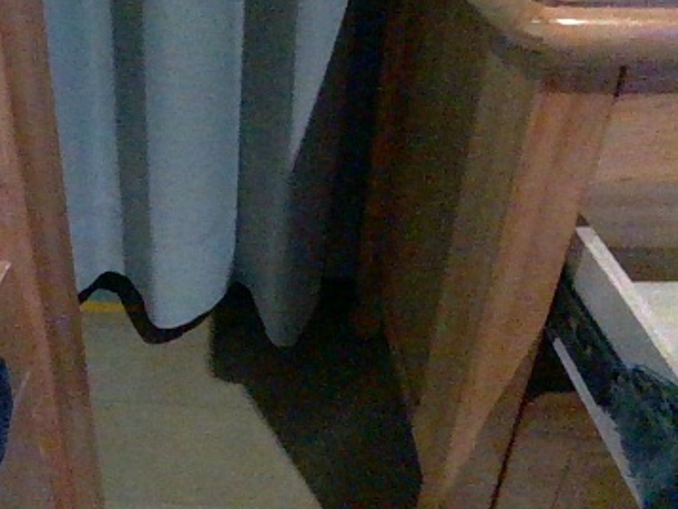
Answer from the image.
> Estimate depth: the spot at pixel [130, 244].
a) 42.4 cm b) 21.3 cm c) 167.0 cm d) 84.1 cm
d
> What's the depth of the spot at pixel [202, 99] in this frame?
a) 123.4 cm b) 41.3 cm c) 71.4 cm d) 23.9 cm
c
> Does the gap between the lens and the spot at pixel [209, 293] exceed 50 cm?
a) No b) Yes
b
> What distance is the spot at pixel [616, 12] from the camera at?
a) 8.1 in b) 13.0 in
b
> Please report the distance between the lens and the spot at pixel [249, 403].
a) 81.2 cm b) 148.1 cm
a
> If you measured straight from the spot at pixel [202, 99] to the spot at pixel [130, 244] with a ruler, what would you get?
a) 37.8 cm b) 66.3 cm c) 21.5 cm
c
